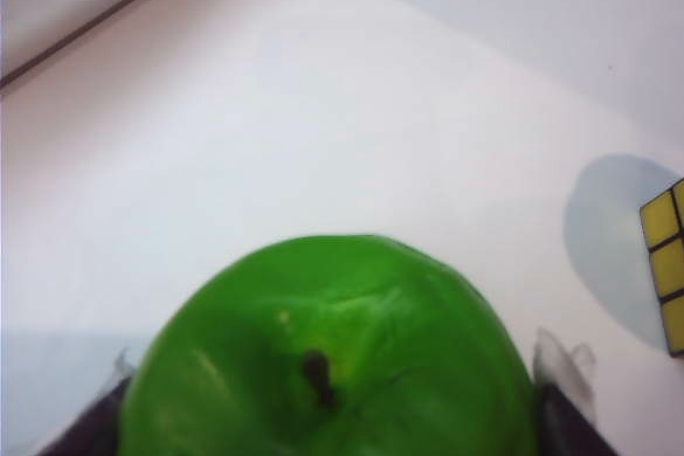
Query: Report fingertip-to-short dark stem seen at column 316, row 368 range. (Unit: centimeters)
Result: 1 cm
